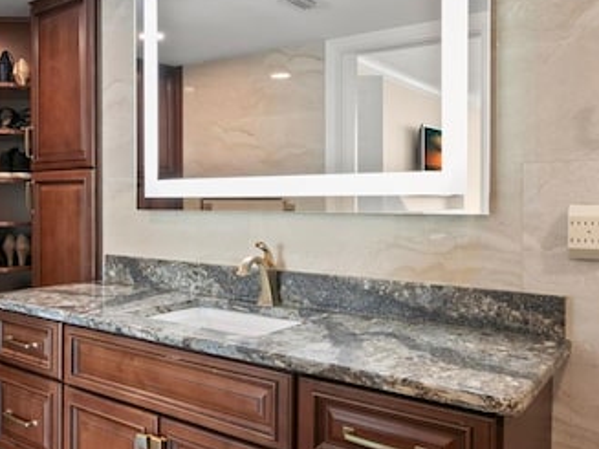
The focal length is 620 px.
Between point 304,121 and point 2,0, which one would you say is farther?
point 2,0

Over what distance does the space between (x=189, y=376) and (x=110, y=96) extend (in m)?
1.44

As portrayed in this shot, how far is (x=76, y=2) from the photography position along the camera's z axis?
261cm

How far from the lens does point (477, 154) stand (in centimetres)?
175

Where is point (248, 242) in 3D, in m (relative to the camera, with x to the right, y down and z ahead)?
(-0.19, 0.06, 2.23)

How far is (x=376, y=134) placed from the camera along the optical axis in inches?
75.4

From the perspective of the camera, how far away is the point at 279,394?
1.47 metres

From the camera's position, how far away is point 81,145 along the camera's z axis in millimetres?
2602

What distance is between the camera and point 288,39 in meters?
2.05

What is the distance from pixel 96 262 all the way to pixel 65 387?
83 centimetres

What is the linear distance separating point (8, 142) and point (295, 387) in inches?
96.8

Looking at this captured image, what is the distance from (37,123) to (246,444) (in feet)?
6.39

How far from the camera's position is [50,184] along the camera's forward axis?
2735 millimetres

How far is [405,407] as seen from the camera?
4.33ft

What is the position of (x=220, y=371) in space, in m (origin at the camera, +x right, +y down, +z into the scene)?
(-0.20, 0.36, 1.56)

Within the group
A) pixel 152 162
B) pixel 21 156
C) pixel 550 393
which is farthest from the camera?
pixel 21 156

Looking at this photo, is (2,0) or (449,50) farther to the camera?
(2,0)

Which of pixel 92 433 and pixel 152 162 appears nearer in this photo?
pixel 92 433

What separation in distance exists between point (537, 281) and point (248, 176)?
0.95m

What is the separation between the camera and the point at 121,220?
2.56 meters

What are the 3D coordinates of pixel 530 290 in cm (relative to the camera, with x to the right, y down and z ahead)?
(57, 16, 173)

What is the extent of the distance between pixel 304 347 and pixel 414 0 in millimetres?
1019

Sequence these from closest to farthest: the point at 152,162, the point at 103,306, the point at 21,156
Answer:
the point at 103,306 < the point at 152,162 < the point at 21,156
